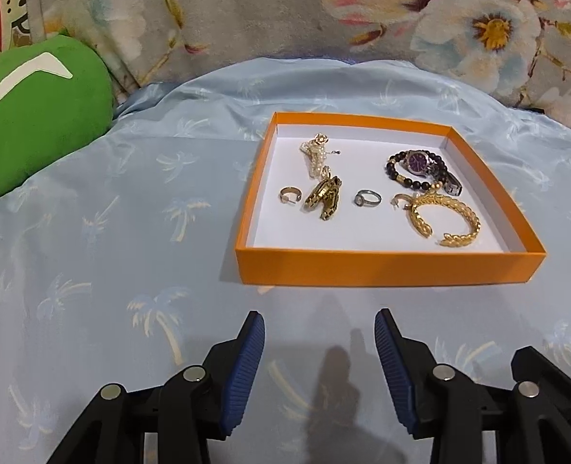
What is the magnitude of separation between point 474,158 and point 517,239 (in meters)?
0.106

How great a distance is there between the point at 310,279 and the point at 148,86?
46.1cm

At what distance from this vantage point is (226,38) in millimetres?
374

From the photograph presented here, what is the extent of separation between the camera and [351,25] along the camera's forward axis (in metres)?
0.342

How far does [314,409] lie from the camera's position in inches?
4.71

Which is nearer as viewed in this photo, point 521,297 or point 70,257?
point 521,297

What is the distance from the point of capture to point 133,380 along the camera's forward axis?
127 millimetres

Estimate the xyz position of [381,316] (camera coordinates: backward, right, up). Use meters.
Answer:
(-0.109, 0.037, -0.034)

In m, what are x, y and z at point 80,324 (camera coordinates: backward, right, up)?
(-0.150, -0.133, -0.057)

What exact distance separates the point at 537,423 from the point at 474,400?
20 millimetres

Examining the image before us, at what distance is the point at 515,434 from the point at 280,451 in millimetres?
97

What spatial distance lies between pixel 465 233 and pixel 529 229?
0.180 feet

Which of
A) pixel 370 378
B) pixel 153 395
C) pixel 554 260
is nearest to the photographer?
pixel 153 395

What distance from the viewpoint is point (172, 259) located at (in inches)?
7.62

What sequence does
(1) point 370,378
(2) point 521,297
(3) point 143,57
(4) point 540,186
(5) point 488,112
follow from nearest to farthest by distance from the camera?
(1) point 370,378 < (2) point 521,297 < (4) point 540,186 < (5) point 488,112 < (3) point 143,57

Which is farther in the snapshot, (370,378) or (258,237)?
(258,237)

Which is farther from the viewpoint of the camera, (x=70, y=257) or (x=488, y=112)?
(x=488, y=112)

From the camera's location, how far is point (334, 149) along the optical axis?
0.302 meters

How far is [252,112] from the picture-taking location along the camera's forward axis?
348 mm

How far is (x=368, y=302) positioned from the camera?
16.5 centimetres

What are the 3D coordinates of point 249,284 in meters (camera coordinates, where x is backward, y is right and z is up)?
(-0.176, -0.022, -0.031)

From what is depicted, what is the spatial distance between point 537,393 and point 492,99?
41.4 centimetres

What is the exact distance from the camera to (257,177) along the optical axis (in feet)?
0.734
